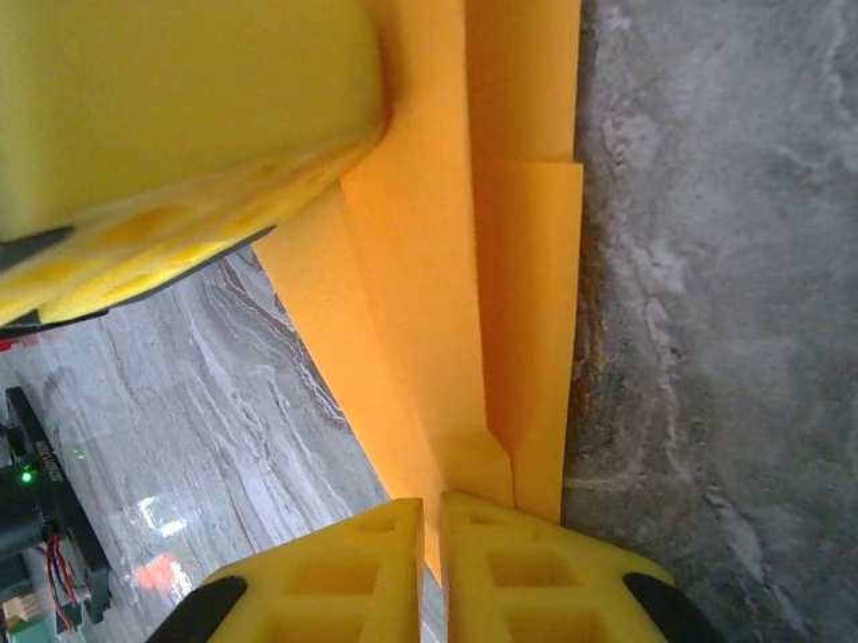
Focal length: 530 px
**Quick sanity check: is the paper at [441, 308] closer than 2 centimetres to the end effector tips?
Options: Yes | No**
No

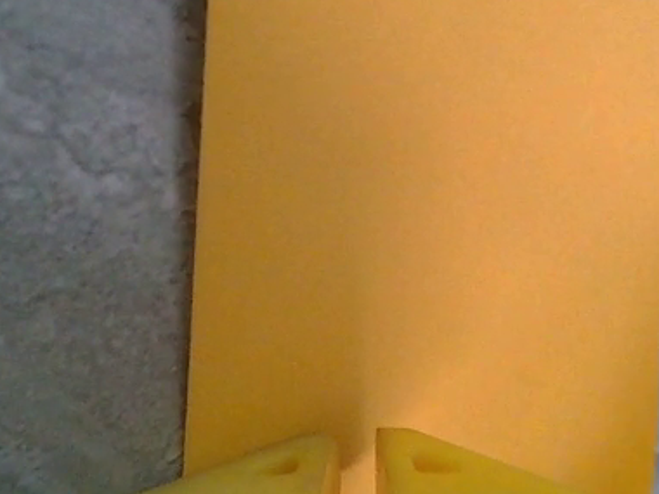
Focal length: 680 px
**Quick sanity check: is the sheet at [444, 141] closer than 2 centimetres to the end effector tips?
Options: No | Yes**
No

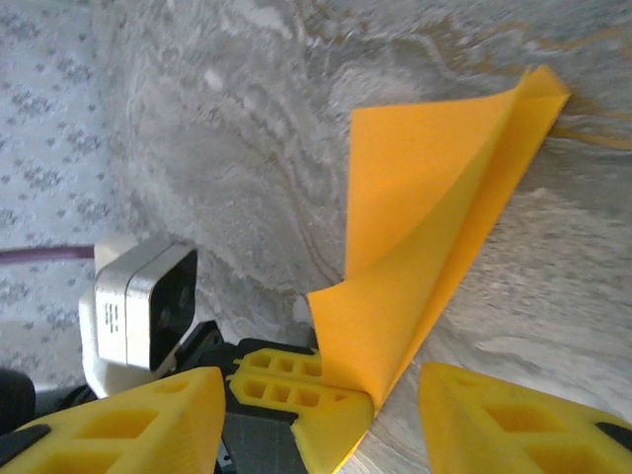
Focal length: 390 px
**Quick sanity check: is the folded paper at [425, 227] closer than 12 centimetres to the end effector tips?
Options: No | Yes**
Yes

